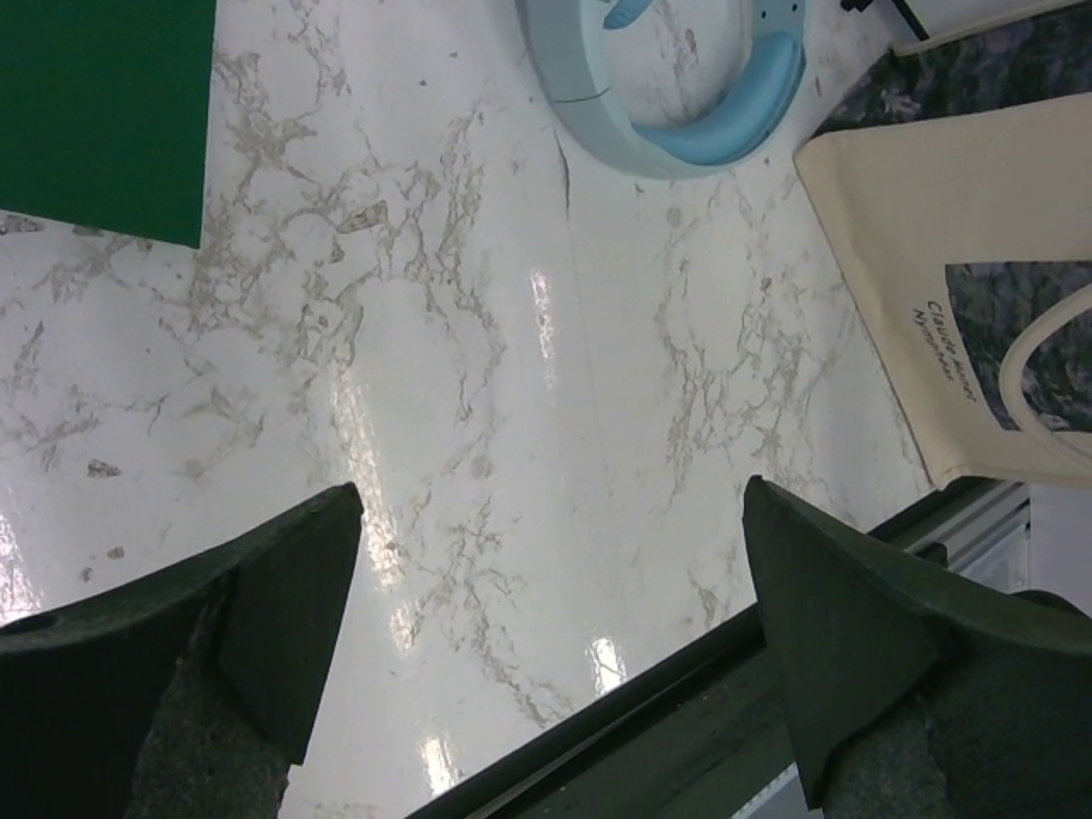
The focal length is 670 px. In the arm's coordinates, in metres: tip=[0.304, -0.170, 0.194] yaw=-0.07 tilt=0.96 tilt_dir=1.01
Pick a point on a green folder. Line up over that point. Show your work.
Green folder: at (104, 127)
Spot straight below the gripper: (324, 431)
Error right in the picture ≈ -0.078 m
Error up in the picture ≈ 0.115 m
Picture right, in the arm's axes = (cos(yaw), sin(yaw)) = (cos(-0.07), sin(-0.07)) = (0.998, -0.070)
Picture up, in the arm's axes = (-sin(yaw), cos(yaw)) = (0.070, 0.998)
Move = error right × picture right + error up × picture up = -0.078 × (0.998, -0.070) + 0.115 × (0.070, 0.998) = (-0.070, 0.120) m
Target = tip + move = (0.304, -0.170) + (-0.070, 0.120) = (0.234, -0.050) m
Length of the move = √((-0.070)² + 0.120²) = 0.139 m
Lined up already (within 0.02 m)? 0.139 ≥ 0.02, so no
